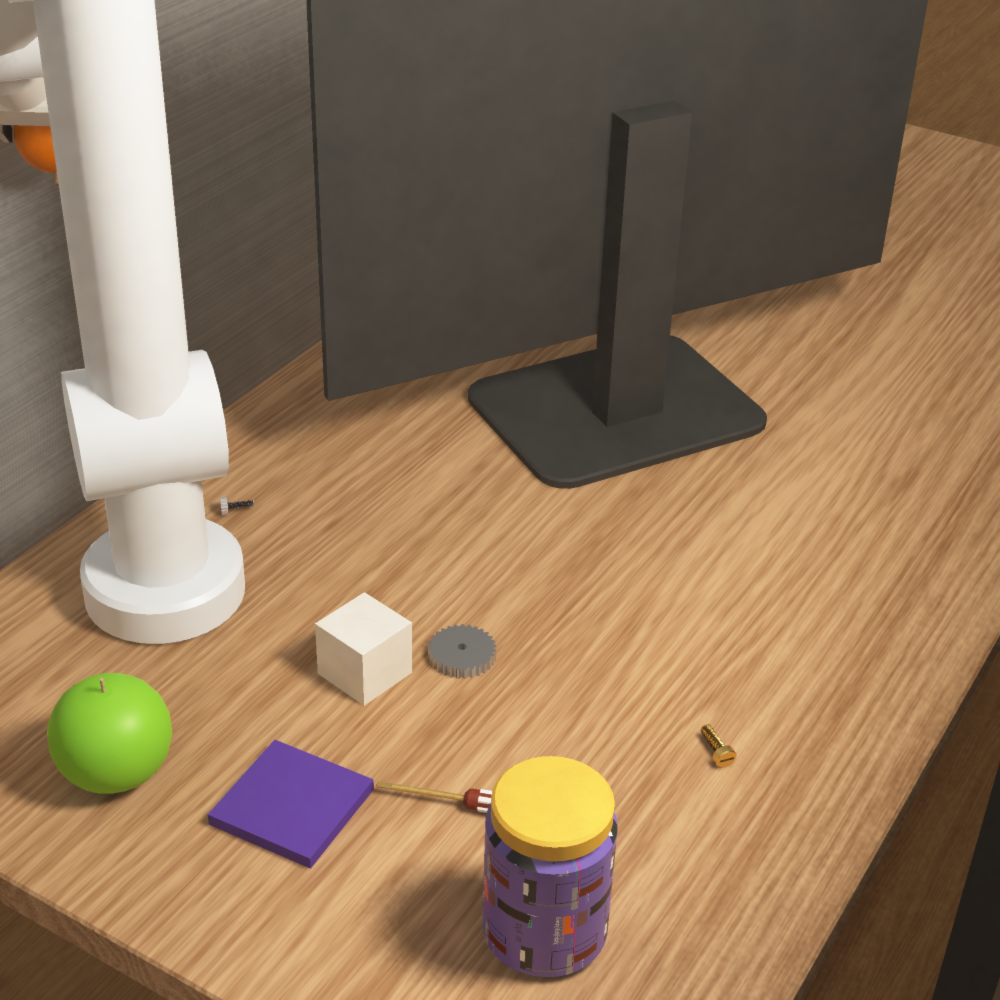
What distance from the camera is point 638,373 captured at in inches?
54.06

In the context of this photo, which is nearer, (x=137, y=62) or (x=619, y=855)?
(x=137, y=62)

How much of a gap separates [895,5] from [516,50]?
13.51 inches

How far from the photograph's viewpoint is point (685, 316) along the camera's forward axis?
61.51 inches

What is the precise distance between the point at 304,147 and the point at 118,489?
847 mm

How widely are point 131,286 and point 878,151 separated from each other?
0.68 m

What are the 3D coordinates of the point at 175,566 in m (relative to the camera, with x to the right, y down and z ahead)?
(-0.227, 0.047, 1.162)

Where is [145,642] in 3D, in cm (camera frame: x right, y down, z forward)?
(-24.9, 10.0, 116.6)

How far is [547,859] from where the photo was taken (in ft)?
2.92

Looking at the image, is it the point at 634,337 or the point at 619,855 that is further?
the point at 634,337

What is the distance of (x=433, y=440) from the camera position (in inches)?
54.54

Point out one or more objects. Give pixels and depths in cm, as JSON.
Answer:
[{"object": "bolt", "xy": [233, 505], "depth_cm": 129.3}]

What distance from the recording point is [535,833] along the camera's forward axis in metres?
0.89

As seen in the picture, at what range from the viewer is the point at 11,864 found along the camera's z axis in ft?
3.30

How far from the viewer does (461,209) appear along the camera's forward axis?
123.3 centimetres

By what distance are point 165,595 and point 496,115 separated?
418mm

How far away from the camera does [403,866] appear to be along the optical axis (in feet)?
3.33

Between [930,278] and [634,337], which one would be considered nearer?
[634,337]
